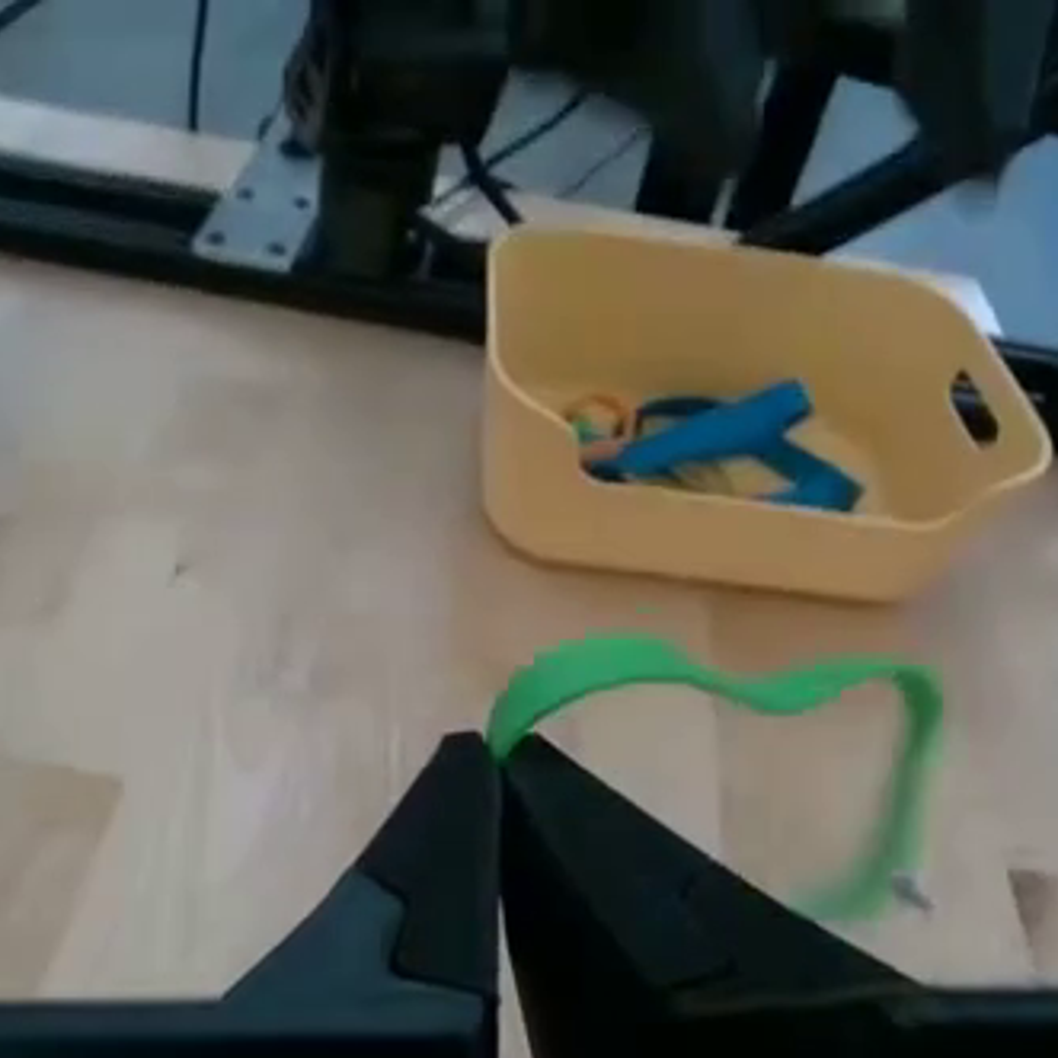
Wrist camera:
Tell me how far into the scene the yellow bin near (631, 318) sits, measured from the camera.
Its depth is about 46.0 centimeters.
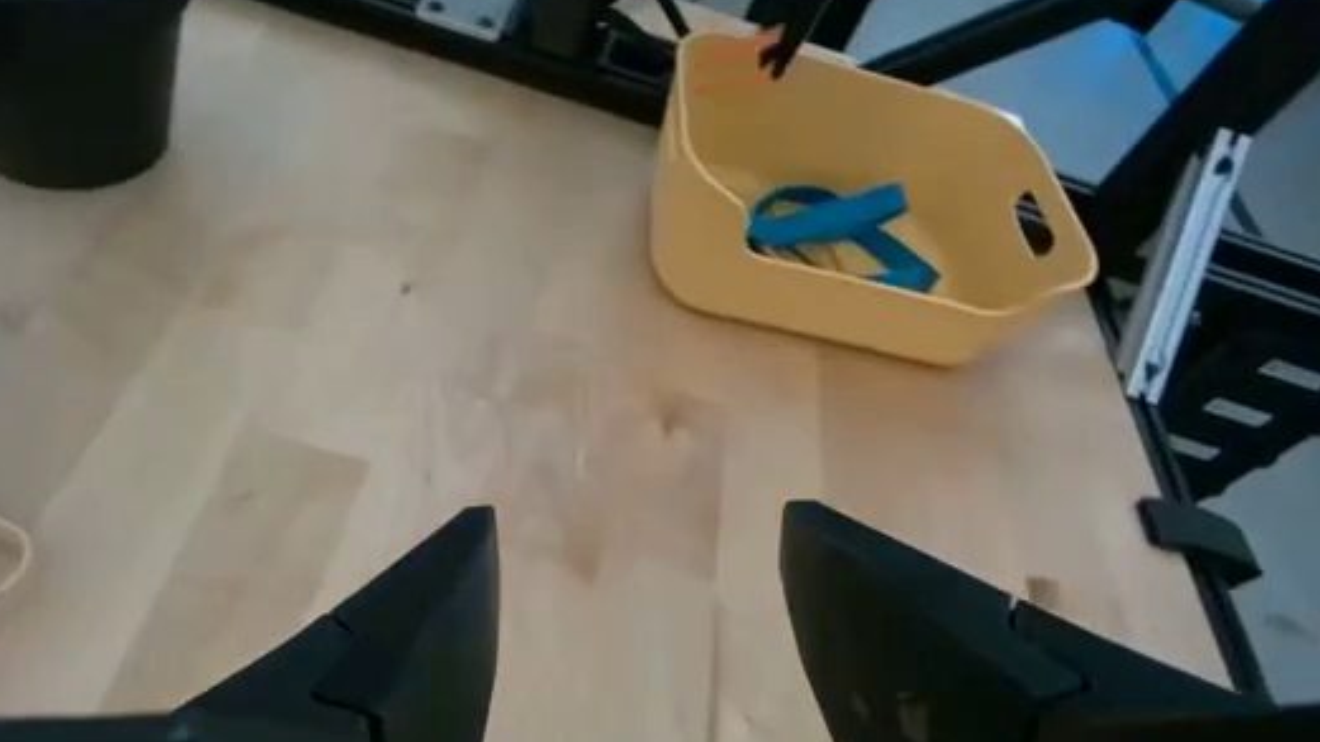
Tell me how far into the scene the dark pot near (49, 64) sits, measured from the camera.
Its depth is about 30.0 centimeters.
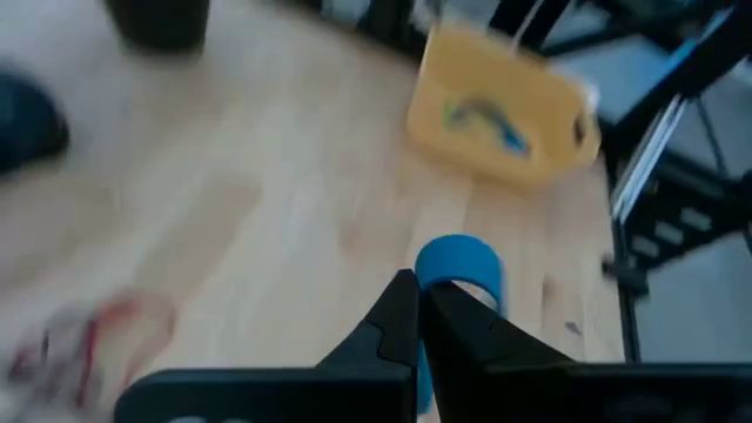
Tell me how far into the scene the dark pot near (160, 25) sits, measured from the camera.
Its depth is about 35.1 centimeters.
